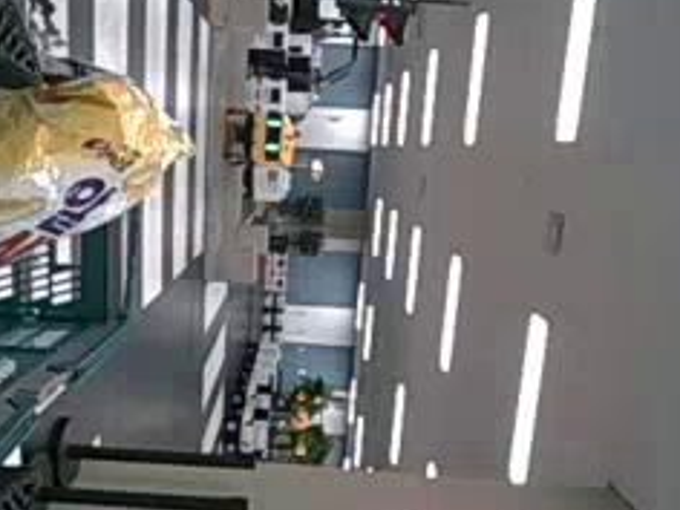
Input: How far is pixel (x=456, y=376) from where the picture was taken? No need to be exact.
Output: ~6.4 m
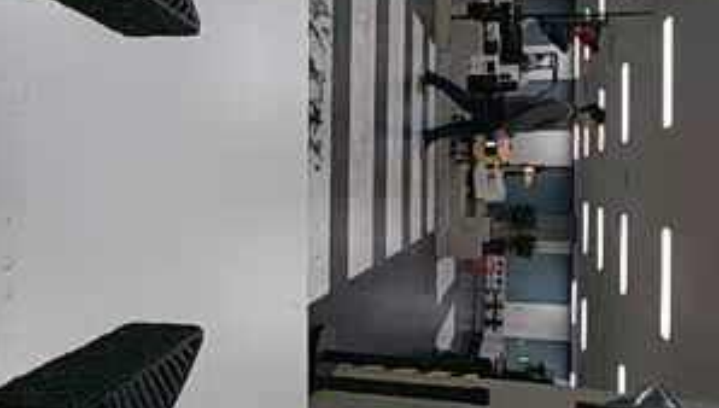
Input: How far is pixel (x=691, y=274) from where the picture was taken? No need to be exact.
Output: ~5.0 m
